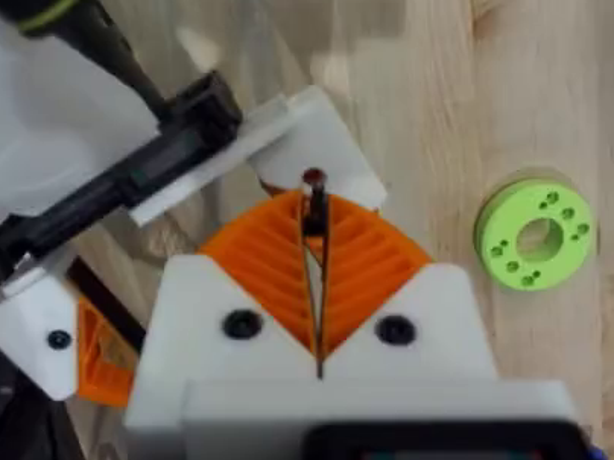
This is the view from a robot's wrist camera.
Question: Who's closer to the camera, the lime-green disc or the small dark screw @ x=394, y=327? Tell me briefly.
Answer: The small dark screw is in front.

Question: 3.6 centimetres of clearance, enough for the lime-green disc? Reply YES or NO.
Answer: NO.

